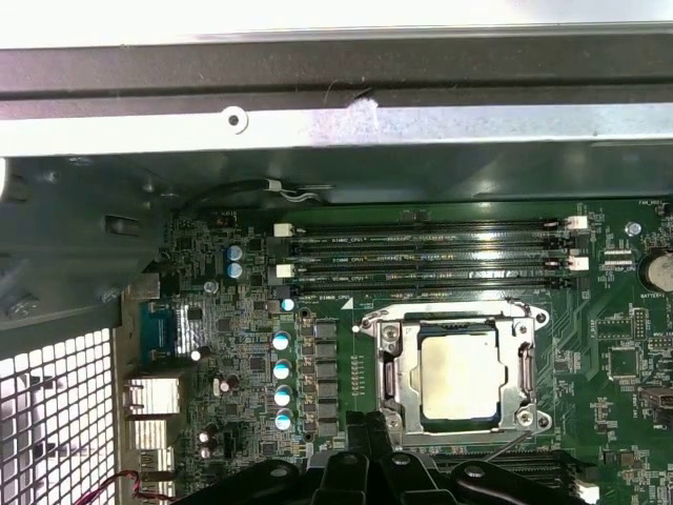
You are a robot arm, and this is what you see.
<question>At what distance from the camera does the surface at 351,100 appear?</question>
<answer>0.074 meters</answer>
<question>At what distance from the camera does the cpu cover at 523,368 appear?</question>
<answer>0.216 meters</answer>
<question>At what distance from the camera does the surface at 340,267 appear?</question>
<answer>0.219 meters</answer>
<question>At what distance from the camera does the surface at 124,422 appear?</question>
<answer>0.190 meters</answer>
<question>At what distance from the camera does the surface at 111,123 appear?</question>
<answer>0.074 meters</answer>
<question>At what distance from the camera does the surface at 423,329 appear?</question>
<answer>0.217 meters</answer>
